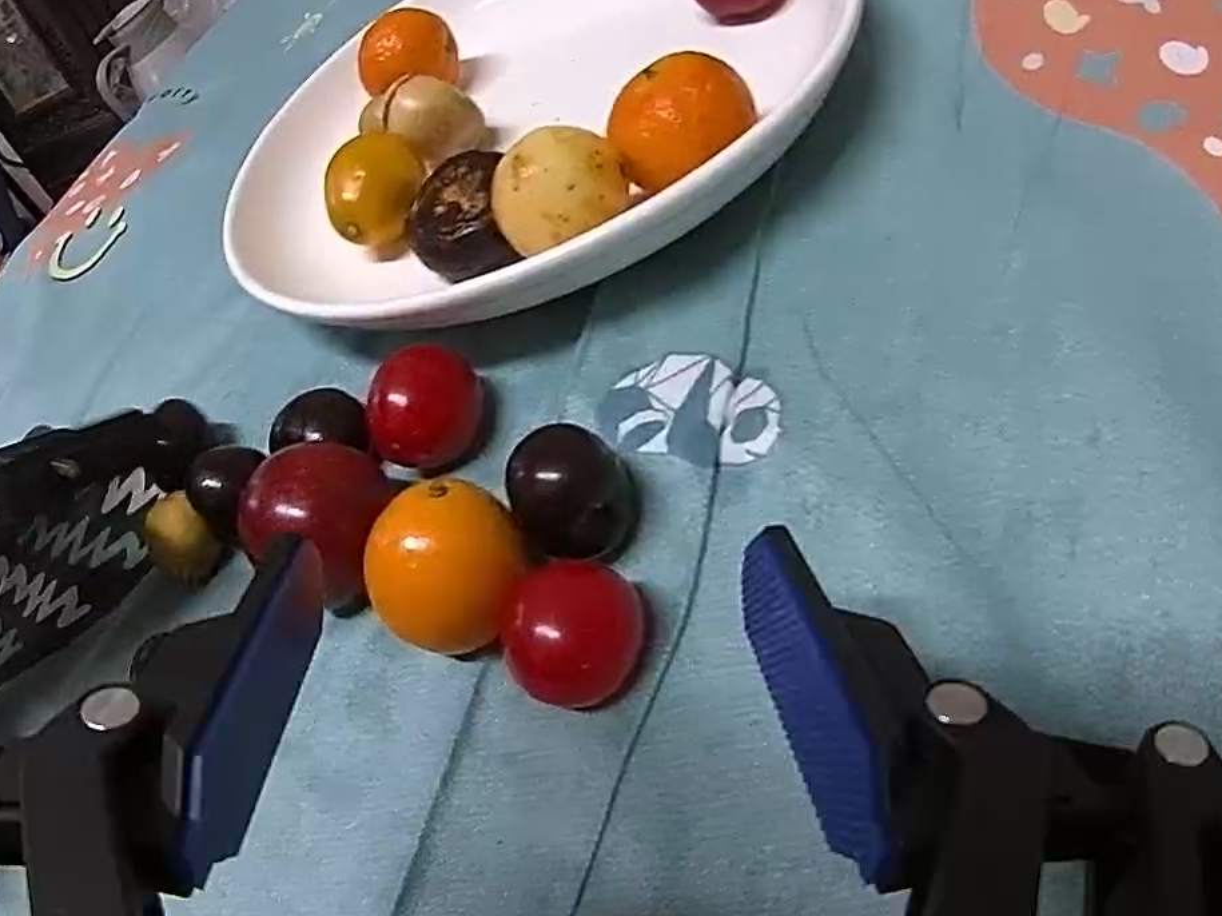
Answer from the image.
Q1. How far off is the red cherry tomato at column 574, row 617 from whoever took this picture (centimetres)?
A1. Approx. 15.1 cm

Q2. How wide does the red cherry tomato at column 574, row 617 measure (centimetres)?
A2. Approx. 2.8 cm

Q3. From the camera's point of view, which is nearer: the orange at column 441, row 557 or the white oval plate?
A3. The orange

